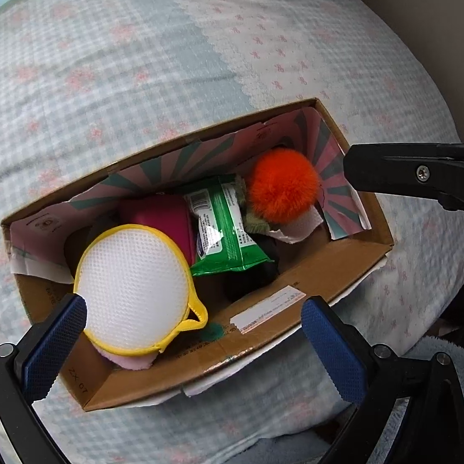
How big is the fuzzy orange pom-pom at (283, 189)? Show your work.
Physical size ≈ 6.6 cm
Edge pixels: (259, 158), (302, 213)
Size in pixels = √((302 - 259)² + (213 - 158)²) = 70 px
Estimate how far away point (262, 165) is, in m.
0.230
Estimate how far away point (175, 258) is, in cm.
20.2
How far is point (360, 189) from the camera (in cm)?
8.6
